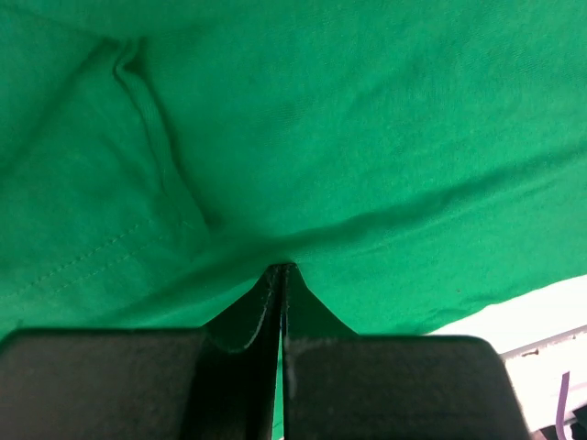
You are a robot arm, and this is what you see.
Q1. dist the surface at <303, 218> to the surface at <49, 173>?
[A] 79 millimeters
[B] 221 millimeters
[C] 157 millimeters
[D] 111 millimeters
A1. A

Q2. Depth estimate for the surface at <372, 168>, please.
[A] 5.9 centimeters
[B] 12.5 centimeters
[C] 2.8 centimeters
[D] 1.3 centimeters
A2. B

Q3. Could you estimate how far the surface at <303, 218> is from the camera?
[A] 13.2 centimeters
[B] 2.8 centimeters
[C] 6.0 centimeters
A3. A

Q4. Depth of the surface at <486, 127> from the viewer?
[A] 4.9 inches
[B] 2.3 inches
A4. A

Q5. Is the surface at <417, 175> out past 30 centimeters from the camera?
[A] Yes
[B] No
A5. B

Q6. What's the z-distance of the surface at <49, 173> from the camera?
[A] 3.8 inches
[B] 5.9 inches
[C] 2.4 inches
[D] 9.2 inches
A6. A

